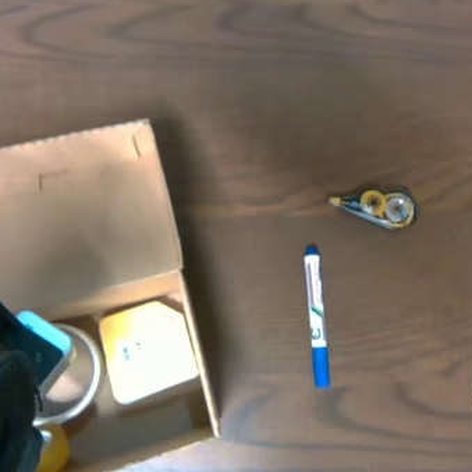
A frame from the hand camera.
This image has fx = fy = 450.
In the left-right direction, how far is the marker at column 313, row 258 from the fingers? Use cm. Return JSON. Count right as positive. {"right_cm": 6}
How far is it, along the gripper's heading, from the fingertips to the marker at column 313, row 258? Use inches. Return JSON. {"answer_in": 14}
